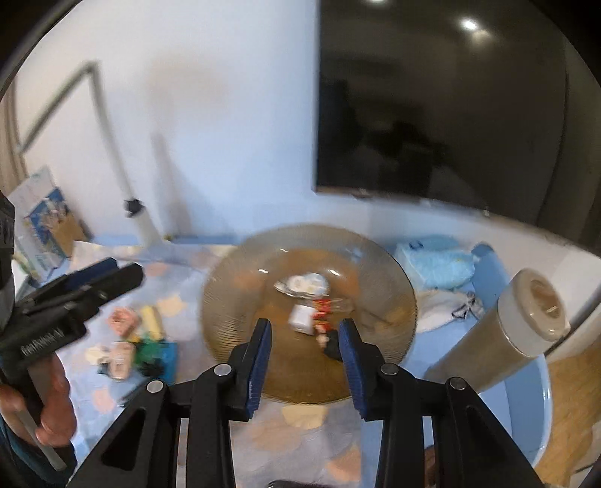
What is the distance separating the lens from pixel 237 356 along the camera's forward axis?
0.084 meters

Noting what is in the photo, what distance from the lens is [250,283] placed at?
0.352m

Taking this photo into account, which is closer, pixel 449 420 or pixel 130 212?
pixel 449 420

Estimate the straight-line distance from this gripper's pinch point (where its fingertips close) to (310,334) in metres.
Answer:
0.186

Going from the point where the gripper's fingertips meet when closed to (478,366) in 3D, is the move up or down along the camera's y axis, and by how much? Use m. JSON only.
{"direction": "down", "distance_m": 0.055}

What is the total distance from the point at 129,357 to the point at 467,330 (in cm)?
51.2

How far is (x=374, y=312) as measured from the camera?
32.3 cm

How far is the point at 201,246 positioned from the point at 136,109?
1.002 ft

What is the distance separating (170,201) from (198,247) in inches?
5.09

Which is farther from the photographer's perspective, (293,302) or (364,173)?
(293,302)

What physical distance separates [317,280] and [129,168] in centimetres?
44.7

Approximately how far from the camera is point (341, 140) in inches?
8.86

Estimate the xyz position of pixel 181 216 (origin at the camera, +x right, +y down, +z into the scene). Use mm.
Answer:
(-256, -105, 437)

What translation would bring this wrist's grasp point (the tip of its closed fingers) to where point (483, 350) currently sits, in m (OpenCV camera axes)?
(0.154, 0.037, 0.014)

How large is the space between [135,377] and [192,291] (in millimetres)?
177

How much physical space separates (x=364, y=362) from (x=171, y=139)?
436 millimetres

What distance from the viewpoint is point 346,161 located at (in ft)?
0.789

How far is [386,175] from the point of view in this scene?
9.60 inches

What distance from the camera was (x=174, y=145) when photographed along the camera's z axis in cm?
32.7

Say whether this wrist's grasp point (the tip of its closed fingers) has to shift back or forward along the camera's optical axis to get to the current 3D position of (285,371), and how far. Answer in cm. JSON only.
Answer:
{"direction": "forward", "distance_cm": 13.4}

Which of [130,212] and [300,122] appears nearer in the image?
[300,122]

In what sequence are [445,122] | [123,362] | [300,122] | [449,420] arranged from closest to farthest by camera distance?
[449,420]
[445,122]
[123,362]
[300,122]

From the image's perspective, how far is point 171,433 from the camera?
1.87 inches

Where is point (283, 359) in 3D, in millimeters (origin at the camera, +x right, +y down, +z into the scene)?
(-25, 121, 284)

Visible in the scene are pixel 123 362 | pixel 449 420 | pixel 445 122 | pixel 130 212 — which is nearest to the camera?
pixel 449 420

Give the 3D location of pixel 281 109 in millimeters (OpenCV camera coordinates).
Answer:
(-30, -230, 284)

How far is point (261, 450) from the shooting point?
19.9 cm
